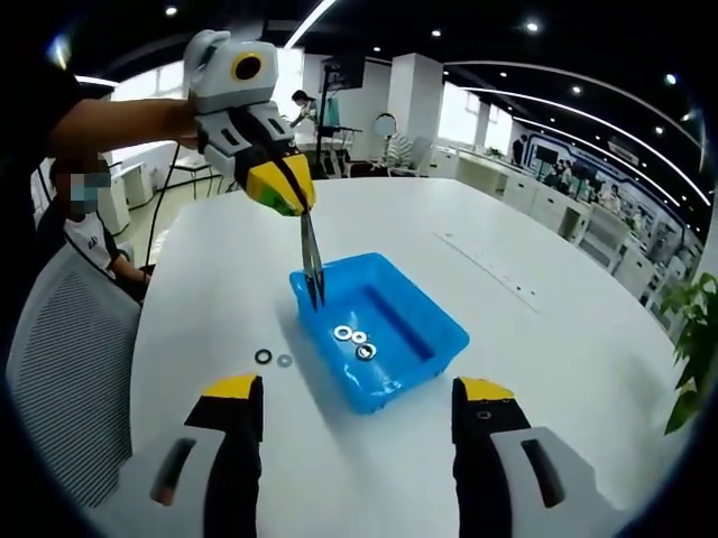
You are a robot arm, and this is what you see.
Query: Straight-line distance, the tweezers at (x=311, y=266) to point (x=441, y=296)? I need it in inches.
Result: Around 8.6 inches.
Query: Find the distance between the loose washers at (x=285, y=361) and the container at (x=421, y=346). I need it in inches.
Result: Around 5.8 inches.
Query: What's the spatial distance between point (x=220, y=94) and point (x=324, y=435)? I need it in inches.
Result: Around 11.7 inches.
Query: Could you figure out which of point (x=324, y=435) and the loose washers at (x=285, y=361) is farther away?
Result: The loose washers at (x=285, y=361).
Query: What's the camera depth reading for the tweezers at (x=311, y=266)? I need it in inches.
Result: Around 7.3 inches.
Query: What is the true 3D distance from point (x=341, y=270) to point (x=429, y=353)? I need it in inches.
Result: Around 5.6 inches.
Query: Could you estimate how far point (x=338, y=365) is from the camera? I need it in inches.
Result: Around 7.3 inches.
